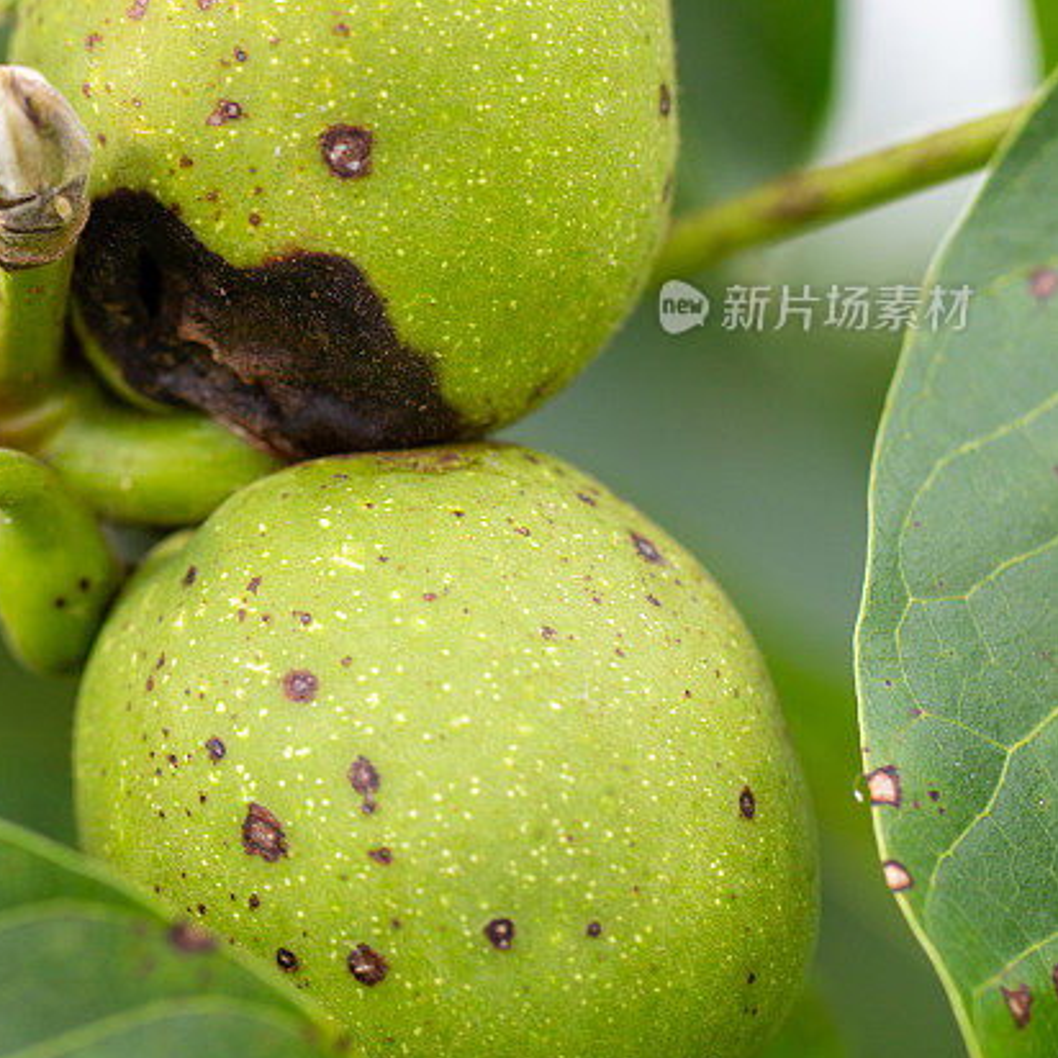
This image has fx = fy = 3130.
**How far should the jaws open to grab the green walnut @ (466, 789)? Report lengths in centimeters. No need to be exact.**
5cm

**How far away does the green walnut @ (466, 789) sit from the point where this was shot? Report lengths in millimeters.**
183mm

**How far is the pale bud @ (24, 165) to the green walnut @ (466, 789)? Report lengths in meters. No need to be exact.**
0.04m

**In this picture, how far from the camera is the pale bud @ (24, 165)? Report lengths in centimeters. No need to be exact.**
18cm

